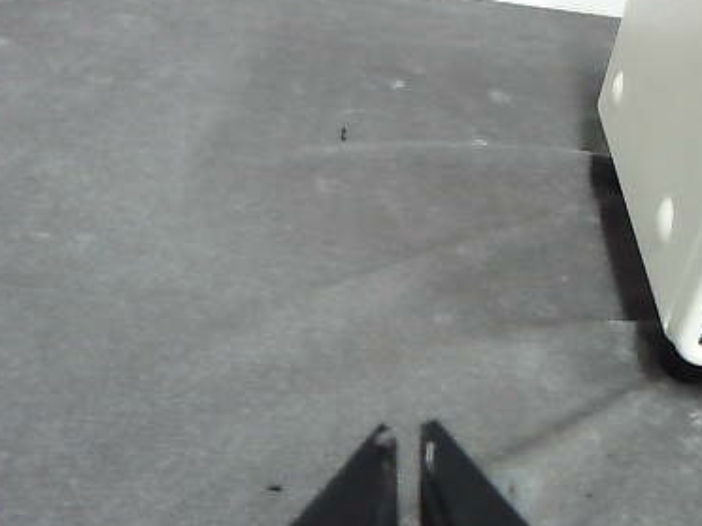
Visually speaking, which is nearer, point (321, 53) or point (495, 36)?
point (321, 53)

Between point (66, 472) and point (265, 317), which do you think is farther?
point (265, 317)

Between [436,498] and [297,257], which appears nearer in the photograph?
[436,498]

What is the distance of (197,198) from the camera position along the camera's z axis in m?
0.40

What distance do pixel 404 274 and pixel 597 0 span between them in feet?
1.40

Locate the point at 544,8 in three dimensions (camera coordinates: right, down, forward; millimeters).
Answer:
(158, -209, 688)

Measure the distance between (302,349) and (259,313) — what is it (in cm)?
2.7

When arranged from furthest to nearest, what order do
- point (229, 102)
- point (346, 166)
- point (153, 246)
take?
point (229, 102) → point (346, 166) → point (153, 246)

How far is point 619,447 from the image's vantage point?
0.29 m

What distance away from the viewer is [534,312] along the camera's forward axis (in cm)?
34.9

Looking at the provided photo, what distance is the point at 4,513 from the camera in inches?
9.81

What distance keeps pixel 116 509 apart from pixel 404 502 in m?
0.08

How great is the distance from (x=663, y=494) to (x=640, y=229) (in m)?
0.12

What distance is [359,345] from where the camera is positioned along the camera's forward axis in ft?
1.05

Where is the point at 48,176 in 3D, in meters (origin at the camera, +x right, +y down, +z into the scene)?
(-0.137, -0.040, 0.400)

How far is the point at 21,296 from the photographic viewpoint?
1.079 feet

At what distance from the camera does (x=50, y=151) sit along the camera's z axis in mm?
420

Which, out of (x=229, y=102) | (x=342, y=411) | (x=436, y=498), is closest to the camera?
(x=436, y=498)

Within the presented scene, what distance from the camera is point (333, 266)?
36.2 cm

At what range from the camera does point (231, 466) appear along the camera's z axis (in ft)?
0.88

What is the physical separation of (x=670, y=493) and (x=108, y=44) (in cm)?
41.7

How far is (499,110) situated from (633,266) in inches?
6.55

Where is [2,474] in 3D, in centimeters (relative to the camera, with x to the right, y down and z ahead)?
(-10.1, 6.2, 26.1)
